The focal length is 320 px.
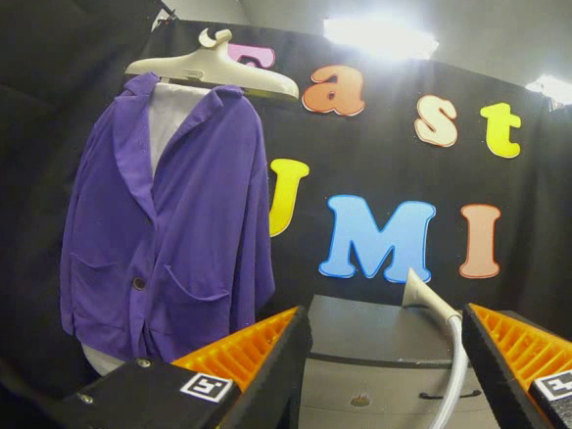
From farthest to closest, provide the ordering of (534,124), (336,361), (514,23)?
(514,23)
(534,124)
(336,361)

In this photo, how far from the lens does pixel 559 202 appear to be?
85.4 centimetres

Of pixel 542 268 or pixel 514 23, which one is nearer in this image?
pixel 542 268

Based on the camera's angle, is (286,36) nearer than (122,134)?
No

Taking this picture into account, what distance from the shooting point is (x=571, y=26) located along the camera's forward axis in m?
1.354

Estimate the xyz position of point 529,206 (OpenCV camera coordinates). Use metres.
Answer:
(0.884, -0.010, 0.938)

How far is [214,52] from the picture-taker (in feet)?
1.768

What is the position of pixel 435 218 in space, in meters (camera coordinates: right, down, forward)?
(0.484, 0.025, 0.972)

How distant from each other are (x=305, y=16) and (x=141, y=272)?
3.109 meters

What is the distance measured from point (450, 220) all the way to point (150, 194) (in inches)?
35.49

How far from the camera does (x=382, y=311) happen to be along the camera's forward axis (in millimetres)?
638

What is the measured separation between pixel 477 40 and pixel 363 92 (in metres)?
2.178

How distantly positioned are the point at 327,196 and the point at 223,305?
62.9cm

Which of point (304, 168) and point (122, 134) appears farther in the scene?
point (304, 168)

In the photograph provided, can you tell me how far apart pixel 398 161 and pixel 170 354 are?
928 millimetres

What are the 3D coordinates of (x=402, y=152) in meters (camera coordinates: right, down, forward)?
(0.389, -0.241, 1.015)

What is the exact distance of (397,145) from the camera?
1.020 metres

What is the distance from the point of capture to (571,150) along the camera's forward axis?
32.60 inches

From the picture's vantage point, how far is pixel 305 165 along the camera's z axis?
104.7 centimetres

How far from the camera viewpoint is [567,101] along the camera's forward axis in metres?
0.865

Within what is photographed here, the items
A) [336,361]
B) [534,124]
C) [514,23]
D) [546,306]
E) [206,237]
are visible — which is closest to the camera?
[336,361]

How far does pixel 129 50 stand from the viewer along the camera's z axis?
1074 millimetres

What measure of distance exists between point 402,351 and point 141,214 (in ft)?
1.563
